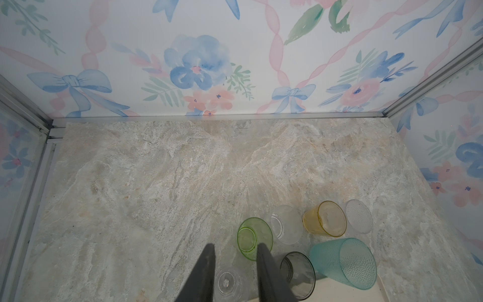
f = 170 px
Does the tall amber tumbler @ (324, 220) appear somewhere other than right of the photo's centre?
no

After mirroring the image top-to-bottom, is the tall amber tumbler @ (324, 220) on the left or right side?
right

